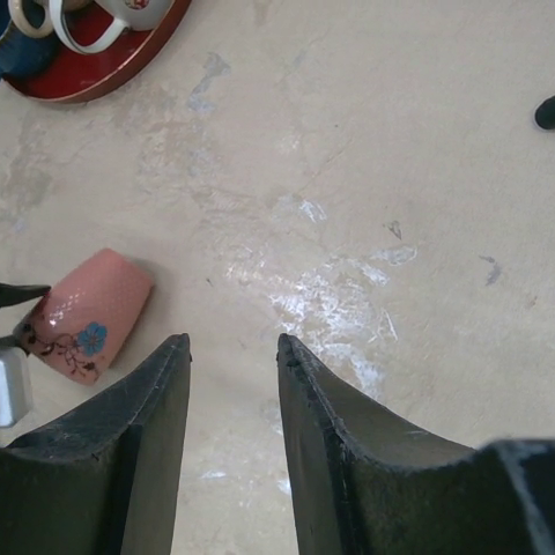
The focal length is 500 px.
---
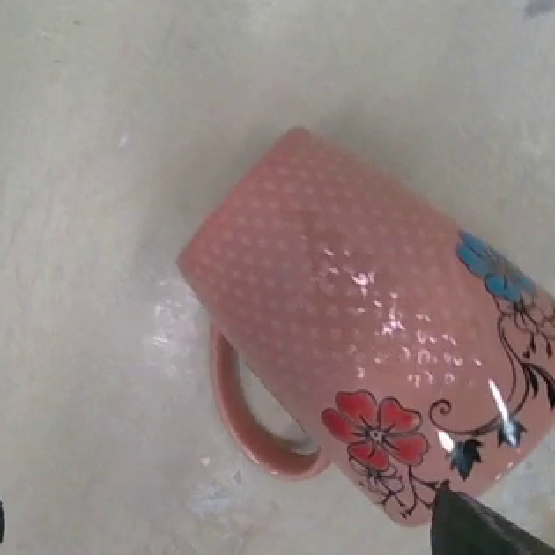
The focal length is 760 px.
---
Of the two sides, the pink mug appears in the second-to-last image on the left.
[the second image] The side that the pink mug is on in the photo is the right.
